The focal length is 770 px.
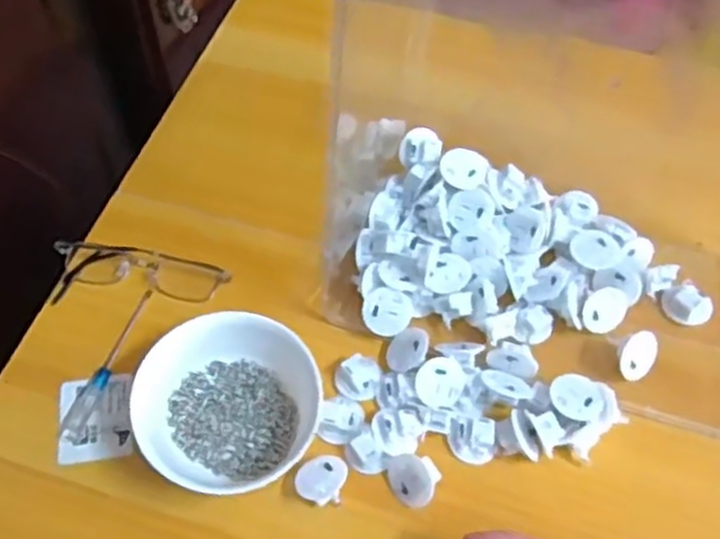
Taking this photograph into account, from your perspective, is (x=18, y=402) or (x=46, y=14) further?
(x=46, y=14)

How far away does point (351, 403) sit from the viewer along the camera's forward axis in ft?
1.658

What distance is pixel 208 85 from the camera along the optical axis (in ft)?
2.269

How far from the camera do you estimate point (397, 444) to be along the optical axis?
48.3 centimetres

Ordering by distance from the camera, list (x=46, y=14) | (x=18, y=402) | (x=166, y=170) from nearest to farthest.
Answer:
(x=18, y=402) < (x=46, y=14) < (x=166, y=170)

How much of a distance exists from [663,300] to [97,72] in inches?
18.63

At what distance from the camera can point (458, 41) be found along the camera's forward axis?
52.3 centimetres

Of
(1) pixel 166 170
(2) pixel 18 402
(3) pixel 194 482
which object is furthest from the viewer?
(1) pixel 166 170

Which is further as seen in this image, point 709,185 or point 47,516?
point 709,185

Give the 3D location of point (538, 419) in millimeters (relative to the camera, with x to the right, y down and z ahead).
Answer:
(110, 93, 482)

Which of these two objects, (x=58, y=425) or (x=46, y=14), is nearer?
(x=58, y=425)

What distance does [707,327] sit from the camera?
55.4 cm

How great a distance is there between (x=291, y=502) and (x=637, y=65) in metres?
0.354

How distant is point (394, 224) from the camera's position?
55.4 centimetres

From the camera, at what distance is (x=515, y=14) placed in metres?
0.499

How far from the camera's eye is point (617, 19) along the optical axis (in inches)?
19.15

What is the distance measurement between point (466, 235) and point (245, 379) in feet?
0.602

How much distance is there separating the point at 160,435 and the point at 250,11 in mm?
439

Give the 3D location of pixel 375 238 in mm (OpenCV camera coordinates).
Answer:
(11, -22, 541)

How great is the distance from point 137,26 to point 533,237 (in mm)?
366

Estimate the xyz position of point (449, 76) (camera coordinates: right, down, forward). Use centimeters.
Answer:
(6.3, -13.7, 54.9)

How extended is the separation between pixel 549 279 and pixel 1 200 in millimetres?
410

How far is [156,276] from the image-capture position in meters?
0.562
